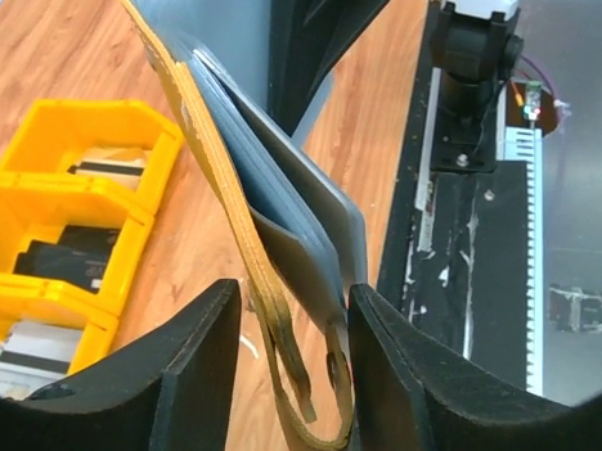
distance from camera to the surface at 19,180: 0.587 meters
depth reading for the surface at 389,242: 0.585 meters
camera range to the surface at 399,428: 0.075 meters
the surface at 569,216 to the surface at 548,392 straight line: 0.188 meters
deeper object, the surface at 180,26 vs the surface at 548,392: the surface at 548,392
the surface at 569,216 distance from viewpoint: 0.576 meters
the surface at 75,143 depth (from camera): 0.692 meters
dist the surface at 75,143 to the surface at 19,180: 0.120 meters
